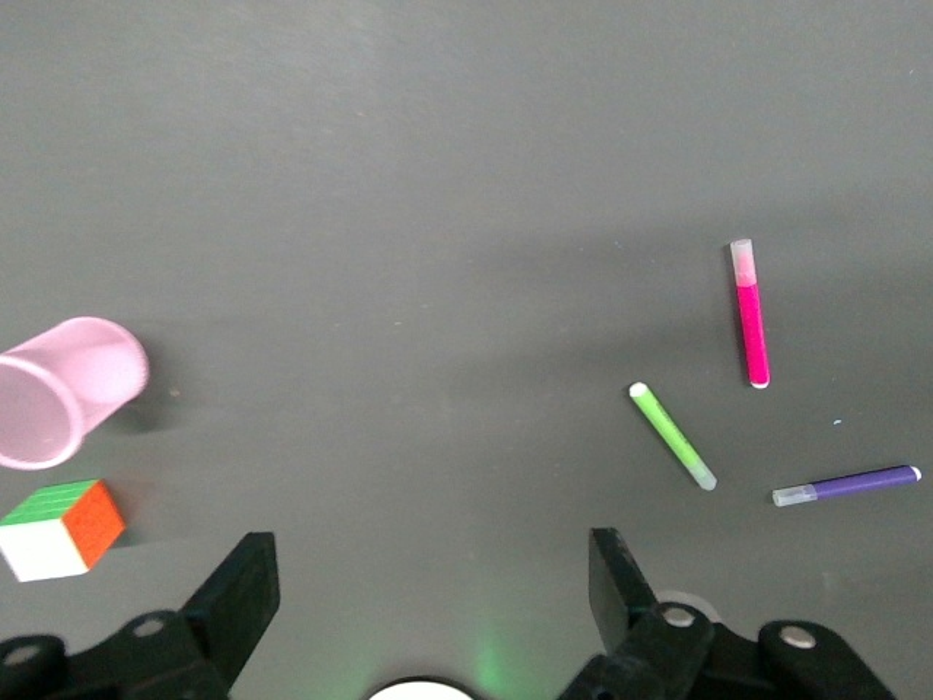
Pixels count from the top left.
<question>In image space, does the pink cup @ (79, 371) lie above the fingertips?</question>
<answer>yes</answer>
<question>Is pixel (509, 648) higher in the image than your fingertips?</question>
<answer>no</answer>
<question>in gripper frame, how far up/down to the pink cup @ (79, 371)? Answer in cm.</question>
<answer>up 2.9</answer>
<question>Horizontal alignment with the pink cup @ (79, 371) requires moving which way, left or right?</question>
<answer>left</answer>
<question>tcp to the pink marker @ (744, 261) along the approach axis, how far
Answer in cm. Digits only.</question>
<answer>28.9</answer>
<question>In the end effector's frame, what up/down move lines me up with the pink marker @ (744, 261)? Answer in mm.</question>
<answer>up 112</answer>
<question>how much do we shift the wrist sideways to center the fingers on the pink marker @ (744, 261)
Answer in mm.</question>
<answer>right 225</answer>
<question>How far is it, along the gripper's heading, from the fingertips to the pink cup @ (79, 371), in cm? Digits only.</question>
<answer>25.1</answer>
